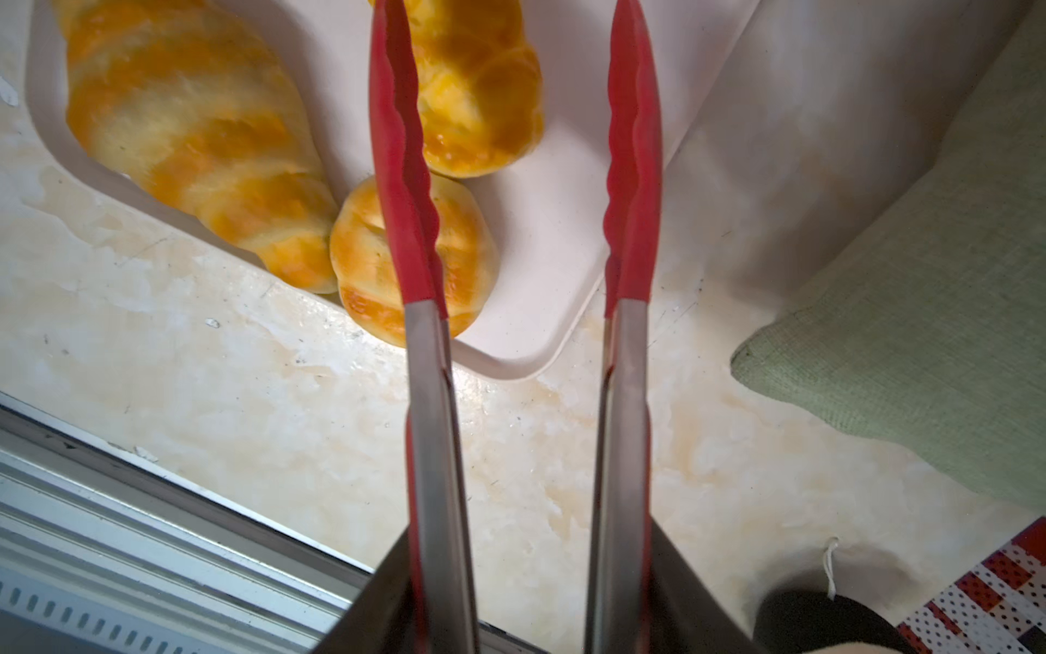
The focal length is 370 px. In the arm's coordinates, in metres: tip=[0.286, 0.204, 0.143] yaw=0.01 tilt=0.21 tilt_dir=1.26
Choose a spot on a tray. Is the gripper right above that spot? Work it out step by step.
Tray: pixel (542, 200)
Going straight down, the gripper lands at: (514, 350)
Error right in the image ≈ 0.016 m
Error up in the image ≈ 0.080 m
Image right, in the arm's axes = (cos(yaw), sin(yaw)) = (cos(0.01), sin(0.01)) = (1.000, 0.010)
Image up, in the arm's axes = (-sin(yaw), cos(yaw)) = (-0.010, 1.000)
Move = error right * image right + error up * image up = 0.016 * (1.000, 0.010) + 0.080 * (-0.010, 1.000) = (0.015, 0.080) m
Goal = tip + move = (0.286, 0.204) + (0.015, 0.080) = (0.301, 0.284) m
Length of the move = sqrt(0.015^2 + 0.080^2) = 0.081 m
Lined up (within 0.02 m)? 0.081 >= 0.02, so no
